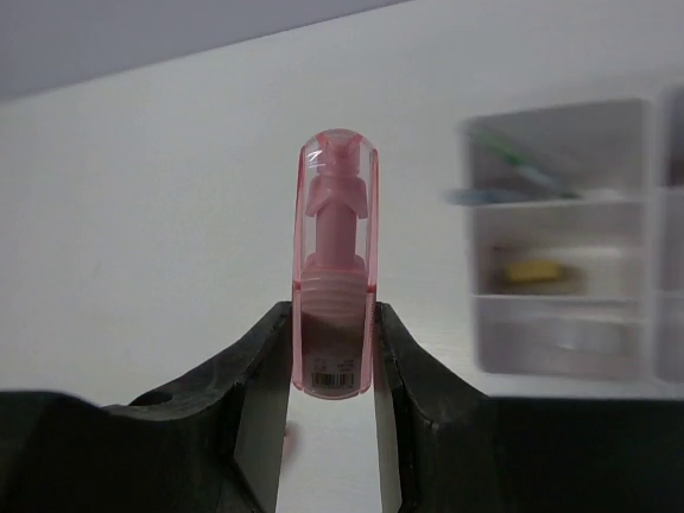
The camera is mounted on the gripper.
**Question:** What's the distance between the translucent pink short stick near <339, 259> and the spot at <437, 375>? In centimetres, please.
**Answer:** 4.8 centimetres

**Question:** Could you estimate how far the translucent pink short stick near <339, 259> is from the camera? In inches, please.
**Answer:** 5.0 inches

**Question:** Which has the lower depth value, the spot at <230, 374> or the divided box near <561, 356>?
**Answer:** The spot at <230, 374>

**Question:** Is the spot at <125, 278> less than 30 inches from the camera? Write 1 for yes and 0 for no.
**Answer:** 1

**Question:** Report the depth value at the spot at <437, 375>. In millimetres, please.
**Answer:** 88 millimetres

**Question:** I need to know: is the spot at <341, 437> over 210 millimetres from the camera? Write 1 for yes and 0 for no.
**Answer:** 1

